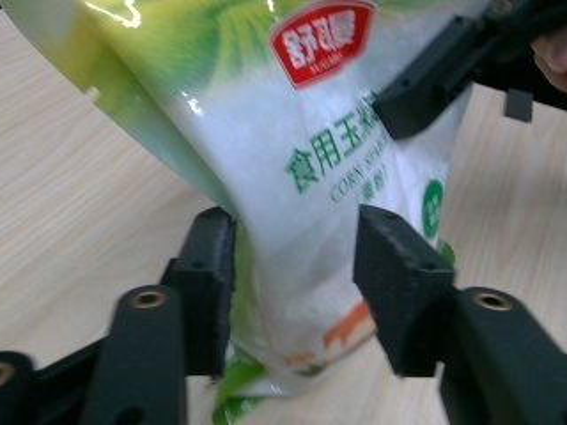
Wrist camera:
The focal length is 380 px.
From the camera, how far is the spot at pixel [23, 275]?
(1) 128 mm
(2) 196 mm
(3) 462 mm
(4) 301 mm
2

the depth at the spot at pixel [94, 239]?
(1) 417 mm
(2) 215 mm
2

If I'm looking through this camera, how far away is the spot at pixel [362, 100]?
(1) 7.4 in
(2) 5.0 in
2

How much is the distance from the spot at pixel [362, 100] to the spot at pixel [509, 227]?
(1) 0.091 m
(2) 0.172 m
2

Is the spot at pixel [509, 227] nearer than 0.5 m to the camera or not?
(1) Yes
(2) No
1

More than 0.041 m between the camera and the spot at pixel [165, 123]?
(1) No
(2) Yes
2

